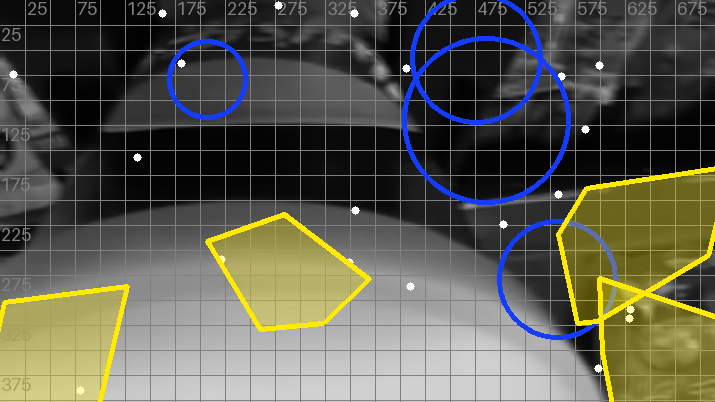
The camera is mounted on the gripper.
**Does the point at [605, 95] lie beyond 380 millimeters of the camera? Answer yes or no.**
Yes.

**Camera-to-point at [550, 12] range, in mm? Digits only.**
751

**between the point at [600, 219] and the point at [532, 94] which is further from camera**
point at [532, 94]

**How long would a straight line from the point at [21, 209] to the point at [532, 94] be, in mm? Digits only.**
751

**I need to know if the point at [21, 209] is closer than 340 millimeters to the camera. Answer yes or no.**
No.

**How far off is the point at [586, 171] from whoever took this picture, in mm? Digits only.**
942

